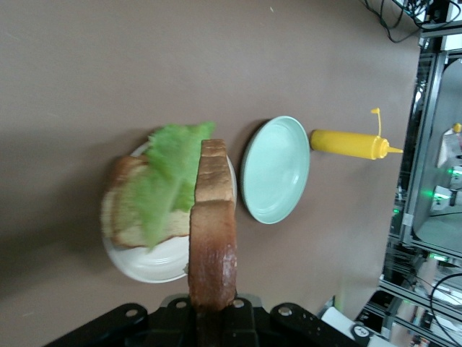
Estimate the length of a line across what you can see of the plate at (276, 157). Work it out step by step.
Physical span ≈ 20.3 cm
Opposite edges: (264, 222), (286, 115)
Span in the image = √((286 - 264)² + (222 - 115)²) = 109 px
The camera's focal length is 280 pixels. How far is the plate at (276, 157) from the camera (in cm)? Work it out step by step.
Distance from the camera = focal length × physical span / span in the image = 280 × 20.3 / 109 = 52.1 cm
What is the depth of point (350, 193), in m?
0.895
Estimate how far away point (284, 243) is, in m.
0.641
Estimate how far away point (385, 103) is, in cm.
97.7
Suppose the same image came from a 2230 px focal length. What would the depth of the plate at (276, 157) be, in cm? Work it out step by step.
Distance from the camera = focal length × physical span / span in the image = 2230 × 20.3 / 109 = 415.3 cm
